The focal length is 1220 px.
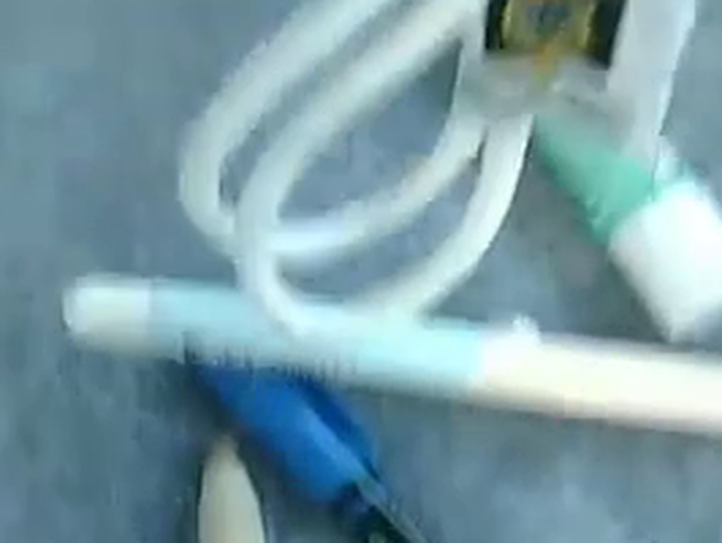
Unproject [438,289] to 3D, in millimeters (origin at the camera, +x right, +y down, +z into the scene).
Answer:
(14, 3, 219)

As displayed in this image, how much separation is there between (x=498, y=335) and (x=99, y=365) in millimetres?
77

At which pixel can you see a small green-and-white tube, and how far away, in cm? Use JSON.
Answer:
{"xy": [658, 229], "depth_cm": 24.1}

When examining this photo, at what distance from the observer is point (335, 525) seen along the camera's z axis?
21.9cm

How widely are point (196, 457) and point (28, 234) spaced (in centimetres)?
5.9

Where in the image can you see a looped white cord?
[305,134]

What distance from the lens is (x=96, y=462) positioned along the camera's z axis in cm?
22.3

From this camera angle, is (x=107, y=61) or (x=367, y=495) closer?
(x=367, y=495)

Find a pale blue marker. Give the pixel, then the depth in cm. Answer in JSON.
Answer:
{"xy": [481, 359], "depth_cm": 23.0}

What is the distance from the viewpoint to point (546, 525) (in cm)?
22.2

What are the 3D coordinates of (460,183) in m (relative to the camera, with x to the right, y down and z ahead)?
(0.020, -0.018, 0.256)

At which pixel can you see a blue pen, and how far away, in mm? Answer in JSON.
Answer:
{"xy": [316, 452], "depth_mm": 216}

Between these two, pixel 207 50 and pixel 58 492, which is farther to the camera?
pixel 207 50

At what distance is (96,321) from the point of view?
225 millimetres

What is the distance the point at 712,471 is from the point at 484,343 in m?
0.05

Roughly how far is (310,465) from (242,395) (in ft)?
0.06

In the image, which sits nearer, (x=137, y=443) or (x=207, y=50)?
(x=137, y=443)

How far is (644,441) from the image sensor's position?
231 millimetres

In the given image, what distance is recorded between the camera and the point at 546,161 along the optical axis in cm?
25.9

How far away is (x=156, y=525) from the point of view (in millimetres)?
218

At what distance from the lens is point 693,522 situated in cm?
22.4
